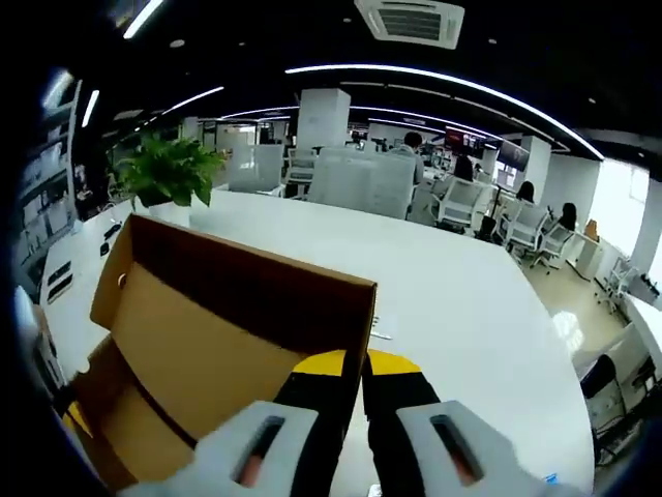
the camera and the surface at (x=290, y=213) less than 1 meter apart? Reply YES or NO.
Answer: YES
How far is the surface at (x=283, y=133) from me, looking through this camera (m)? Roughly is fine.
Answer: 4.76 meters
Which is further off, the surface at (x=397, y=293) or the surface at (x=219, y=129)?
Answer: the surface at (x=219, y=129)
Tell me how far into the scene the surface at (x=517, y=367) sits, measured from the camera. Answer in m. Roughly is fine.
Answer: 0.27 meters
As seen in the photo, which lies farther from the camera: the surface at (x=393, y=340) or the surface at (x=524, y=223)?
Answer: the surface at (x=524, y=223)
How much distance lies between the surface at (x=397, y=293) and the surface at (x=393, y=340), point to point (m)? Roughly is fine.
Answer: 0.13 meters
